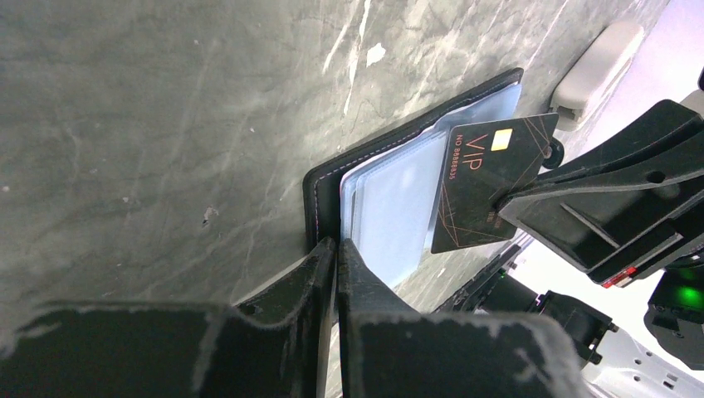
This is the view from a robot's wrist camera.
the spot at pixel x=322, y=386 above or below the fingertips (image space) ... below
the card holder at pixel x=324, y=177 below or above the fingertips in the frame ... above
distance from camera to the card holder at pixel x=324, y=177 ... 5.0 inches
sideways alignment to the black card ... right: 3.0 inches
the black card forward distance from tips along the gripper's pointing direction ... 1.9 inches
